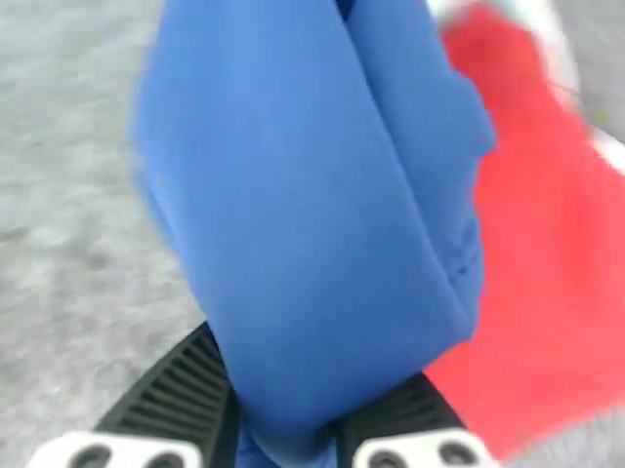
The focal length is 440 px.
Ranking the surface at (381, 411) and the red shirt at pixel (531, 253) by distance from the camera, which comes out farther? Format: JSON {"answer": "red shirt at pixel (531, 253)"}
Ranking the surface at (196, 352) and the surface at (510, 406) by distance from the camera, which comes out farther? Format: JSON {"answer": "surface at (510, 406)"}
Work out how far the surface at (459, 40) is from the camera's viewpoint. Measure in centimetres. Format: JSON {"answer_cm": 22.5}
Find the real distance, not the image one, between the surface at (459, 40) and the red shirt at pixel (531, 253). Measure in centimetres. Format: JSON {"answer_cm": 11.6}
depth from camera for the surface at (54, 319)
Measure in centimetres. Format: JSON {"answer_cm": 24.9}
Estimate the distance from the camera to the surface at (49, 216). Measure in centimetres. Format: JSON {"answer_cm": 23.9}
